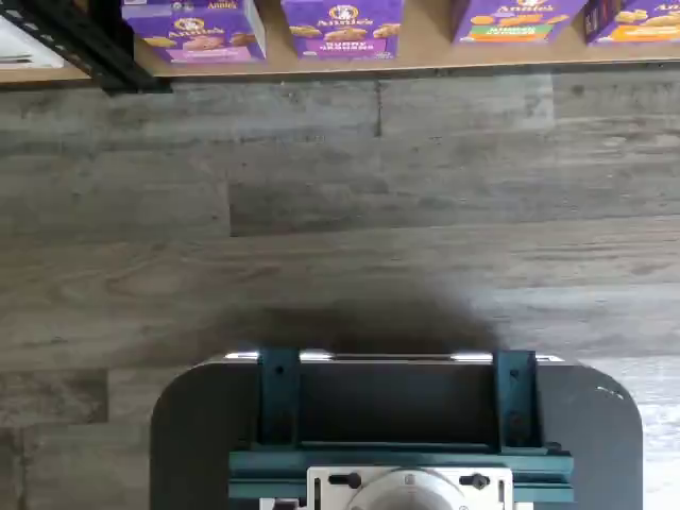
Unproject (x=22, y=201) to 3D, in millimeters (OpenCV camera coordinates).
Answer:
(-507, -101, 1003)

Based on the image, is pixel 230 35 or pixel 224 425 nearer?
pixel 224 425

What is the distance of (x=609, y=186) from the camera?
97.8 centimetres

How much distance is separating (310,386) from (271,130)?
0.48 m

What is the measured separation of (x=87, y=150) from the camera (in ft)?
3.29

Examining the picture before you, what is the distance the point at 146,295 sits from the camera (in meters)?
1.00

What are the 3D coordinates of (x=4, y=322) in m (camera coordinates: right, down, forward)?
(-0.534, 0.087, 1.000)

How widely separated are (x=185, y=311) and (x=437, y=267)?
39.6 centimetres

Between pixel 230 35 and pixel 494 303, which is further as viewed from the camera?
pixel 494 303

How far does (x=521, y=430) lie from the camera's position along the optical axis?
0.61m

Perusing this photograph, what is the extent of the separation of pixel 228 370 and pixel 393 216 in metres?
0.42

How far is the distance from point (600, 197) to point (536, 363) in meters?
0.45

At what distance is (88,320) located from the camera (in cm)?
99.7

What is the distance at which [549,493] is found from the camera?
579mm

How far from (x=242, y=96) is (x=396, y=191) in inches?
11.08

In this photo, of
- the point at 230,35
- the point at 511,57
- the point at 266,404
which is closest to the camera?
the point at 266,404

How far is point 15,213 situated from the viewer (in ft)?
3.29

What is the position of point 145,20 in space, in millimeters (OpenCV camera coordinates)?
(-232, -280, 735)

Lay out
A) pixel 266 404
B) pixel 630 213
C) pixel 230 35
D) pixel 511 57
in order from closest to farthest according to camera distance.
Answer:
pixel 266 404
pixel 230 35
pixel 511 57
pixel 630 213

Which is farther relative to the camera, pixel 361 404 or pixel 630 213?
pixel 630 213

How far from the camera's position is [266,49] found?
3.030 feet

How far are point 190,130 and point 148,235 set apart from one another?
17.6 cm

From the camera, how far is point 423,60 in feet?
3.01
